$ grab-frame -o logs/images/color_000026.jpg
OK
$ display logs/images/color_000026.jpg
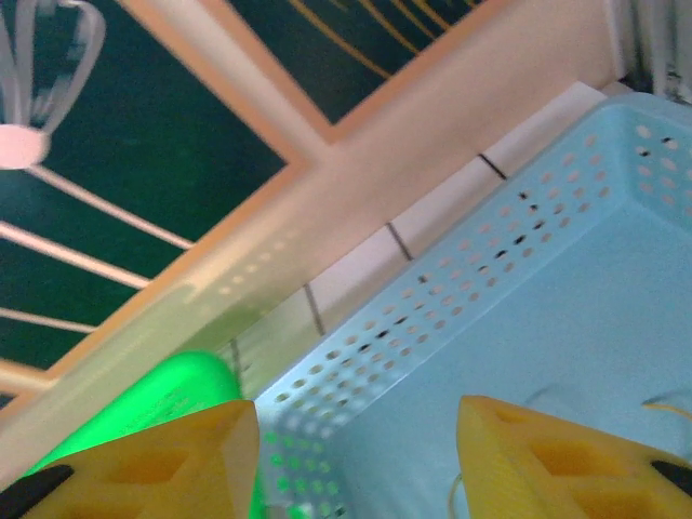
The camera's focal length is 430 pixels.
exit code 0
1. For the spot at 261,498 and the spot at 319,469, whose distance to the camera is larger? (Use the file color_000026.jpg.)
the spot at 319,469
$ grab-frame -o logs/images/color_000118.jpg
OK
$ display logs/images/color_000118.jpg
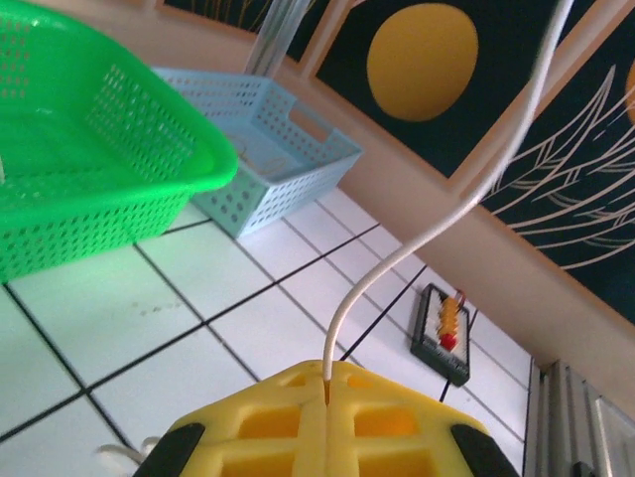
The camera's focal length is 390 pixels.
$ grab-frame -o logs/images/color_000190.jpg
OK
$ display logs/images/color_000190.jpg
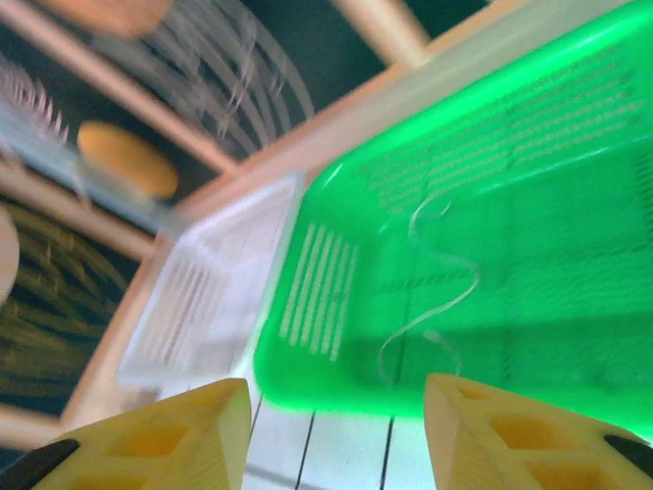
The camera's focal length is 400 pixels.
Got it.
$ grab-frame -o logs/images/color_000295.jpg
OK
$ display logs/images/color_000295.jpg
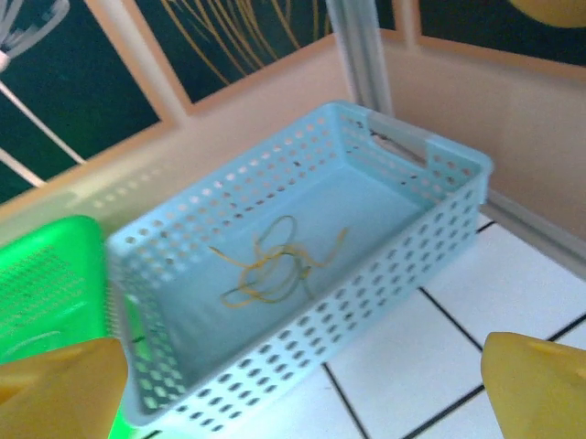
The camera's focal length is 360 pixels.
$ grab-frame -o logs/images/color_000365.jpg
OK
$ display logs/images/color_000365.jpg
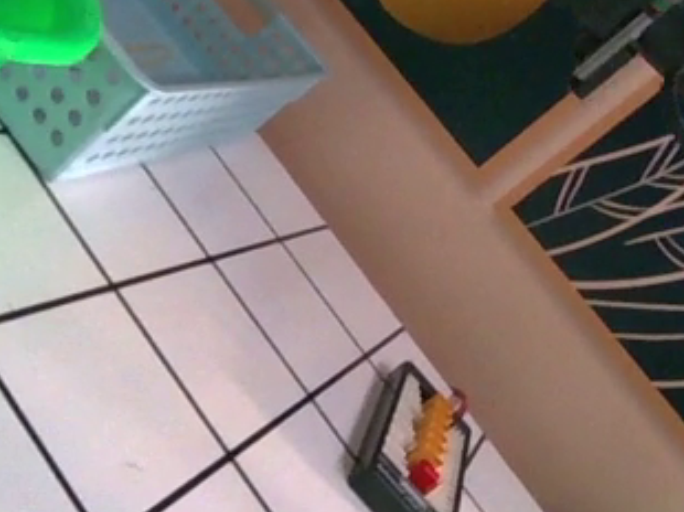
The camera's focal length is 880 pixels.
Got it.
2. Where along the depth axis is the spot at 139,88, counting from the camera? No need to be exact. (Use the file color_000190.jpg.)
around 544 mm
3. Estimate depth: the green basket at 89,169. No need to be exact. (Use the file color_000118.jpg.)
around 375 mm
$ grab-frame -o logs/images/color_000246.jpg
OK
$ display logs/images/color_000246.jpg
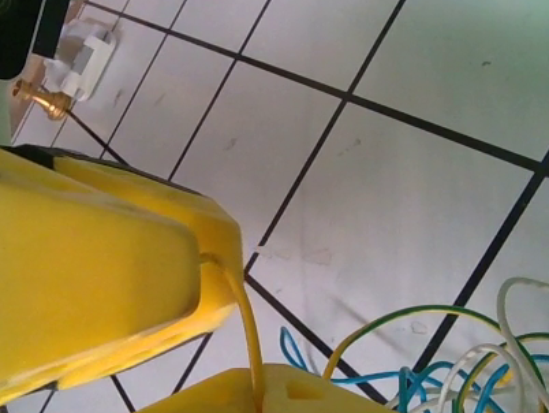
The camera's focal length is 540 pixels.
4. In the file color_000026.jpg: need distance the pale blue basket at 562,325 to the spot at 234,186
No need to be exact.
around 246 mm
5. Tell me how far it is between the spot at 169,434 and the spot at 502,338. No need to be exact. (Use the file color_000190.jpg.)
around 289 mm
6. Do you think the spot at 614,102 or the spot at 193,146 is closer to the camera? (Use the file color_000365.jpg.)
the spot at 193,146
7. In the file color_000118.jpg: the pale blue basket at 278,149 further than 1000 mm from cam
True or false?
false
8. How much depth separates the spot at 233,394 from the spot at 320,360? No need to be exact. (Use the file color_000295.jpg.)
around 39 mm
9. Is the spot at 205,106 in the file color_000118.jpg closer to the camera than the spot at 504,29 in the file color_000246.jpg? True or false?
false
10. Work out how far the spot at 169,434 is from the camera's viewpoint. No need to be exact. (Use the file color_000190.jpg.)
around 71 mm
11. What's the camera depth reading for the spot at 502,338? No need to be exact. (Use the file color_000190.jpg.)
around 307 mm
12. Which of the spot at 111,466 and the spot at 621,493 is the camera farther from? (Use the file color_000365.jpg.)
the spot at 621,493
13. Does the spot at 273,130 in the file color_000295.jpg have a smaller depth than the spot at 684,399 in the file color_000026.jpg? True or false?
false
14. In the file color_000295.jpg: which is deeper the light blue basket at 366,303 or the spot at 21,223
the spot at 21,223
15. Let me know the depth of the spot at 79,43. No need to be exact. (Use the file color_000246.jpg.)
around 458 mm
